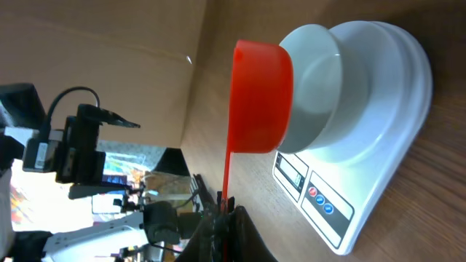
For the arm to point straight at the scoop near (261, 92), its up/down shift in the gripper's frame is 4 cm up.
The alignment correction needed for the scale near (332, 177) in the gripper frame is 11 cm right and 8 cm down.
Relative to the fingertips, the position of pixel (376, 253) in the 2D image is lower.
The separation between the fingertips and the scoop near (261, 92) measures 5 cm.
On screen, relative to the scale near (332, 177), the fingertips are lower.
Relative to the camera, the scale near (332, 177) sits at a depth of 25 cm.
